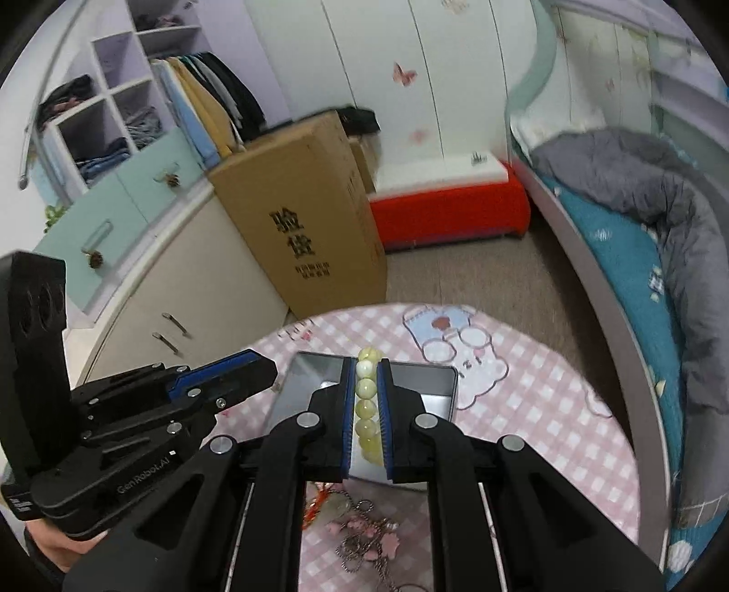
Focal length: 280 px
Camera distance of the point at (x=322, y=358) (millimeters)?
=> About 238 millimeters
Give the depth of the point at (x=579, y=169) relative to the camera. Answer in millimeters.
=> About 778 millimeters
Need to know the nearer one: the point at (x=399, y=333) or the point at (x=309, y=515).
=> The point at (x=309, y=515)
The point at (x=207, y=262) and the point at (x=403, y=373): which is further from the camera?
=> The point at (x=207, y=262)
